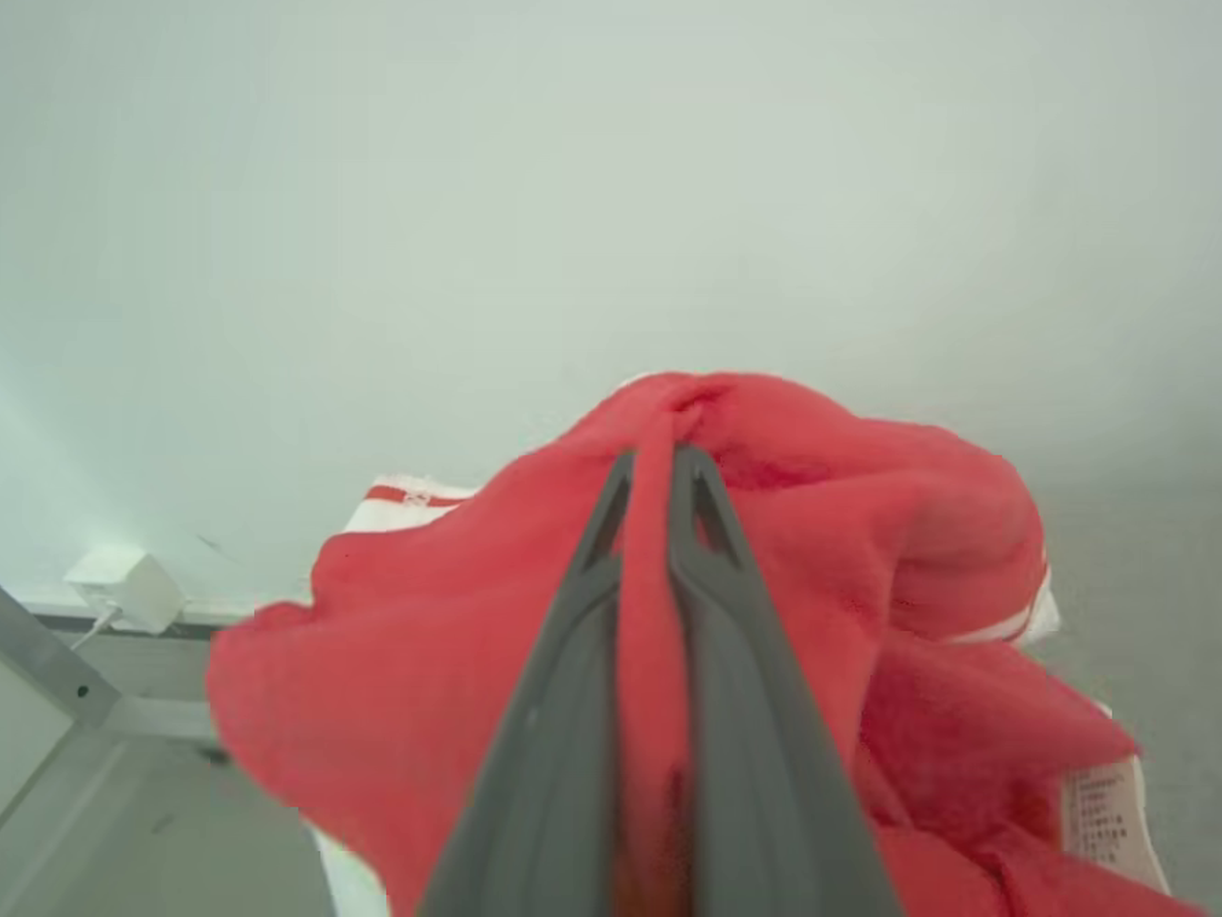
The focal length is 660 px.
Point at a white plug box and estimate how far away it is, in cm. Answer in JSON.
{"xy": [125, 589], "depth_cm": 71.3}
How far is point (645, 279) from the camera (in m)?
0.448
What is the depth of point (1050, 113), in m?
0.358
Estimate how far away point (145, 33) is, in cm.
41.0
